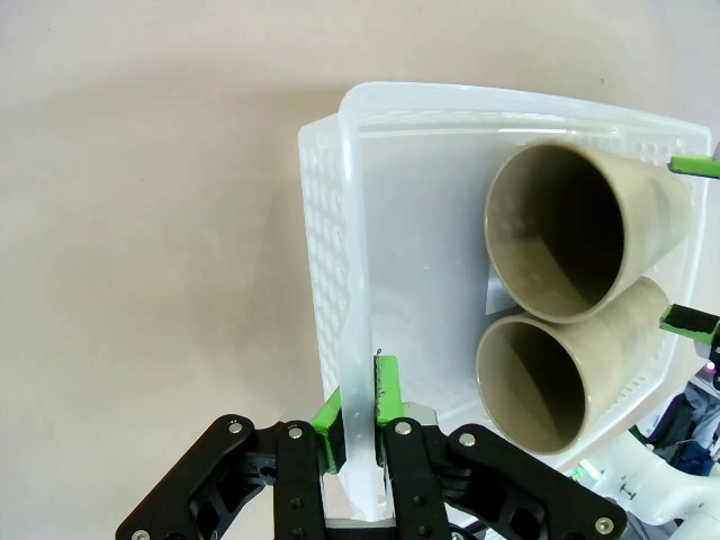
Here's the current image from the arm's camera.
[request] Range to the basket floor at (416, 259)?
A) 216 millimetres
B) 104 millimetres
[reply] A
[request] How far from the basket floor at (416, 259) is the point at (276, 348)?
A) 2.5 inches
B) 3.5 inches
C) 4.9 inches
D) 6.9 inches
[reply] B
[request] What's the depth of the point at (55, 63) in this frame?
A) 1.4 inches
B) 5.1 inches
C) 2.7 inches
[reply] B
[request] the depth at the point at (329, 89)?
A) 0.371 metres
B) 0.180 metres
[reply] B
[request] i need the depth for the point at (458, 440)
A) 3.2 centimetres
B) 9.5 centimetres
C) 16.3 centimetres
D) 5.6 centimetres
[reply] B
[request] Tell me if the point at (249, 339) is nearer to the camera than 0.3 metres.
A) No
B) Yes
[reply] B
